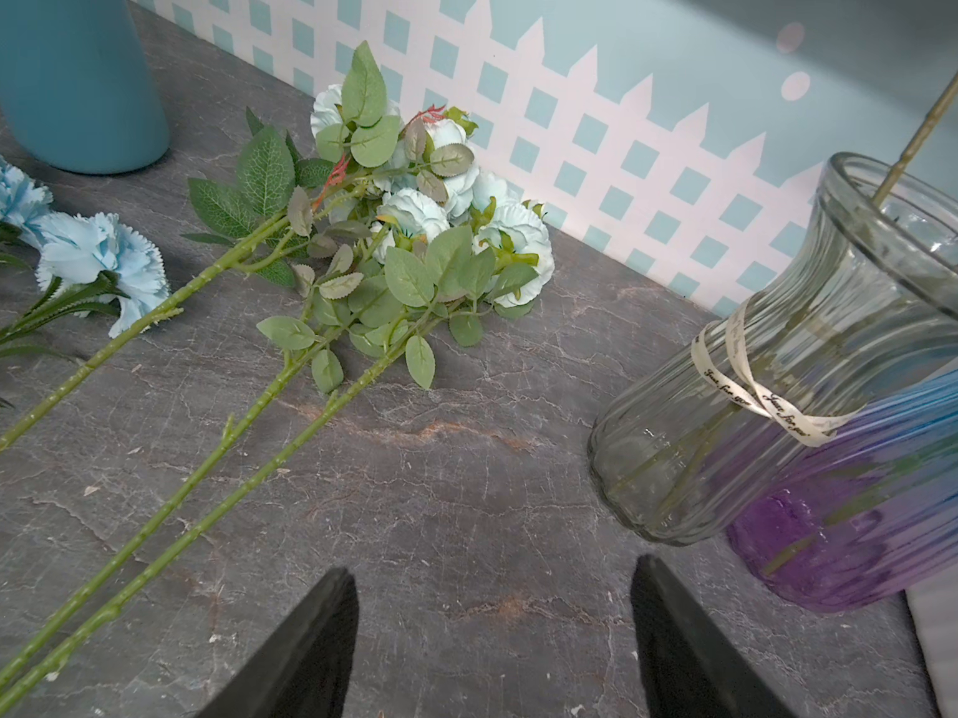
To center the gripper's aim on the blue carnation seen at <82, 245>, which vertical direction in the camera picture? up
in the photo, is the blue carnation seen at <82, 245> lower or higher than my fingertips higher
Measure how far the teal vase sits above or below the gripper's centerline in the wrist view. 13.6 centimetres up
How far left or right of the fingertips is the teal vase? 29.0 centimetres to the left
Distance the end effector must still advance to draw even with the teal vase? ~27.0 centimetres
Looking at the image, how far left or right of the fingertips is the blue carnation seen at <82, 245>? 23.5 centimetres to the left
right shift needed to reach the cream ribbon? yes
